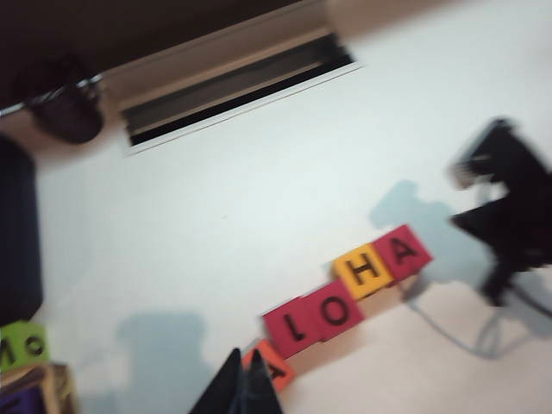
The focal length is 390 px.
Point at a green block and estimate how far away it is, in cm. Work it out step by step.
Position in the image: (23, 345)
Opposite edges: (17, 322), (25, 365)
Span in the image = sqrt((25 - 17)^2 + (365 - 322)^2) = 44 px
Actual span: about 5.0 cm
Distance from the camera = focal length * actual span / span in the image = 390 * 5.0 / 44 = 44.3 cm
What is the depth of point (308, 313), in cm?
43.5
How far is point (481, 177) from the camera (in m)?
0.330
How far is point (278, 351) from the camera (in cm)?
42.4
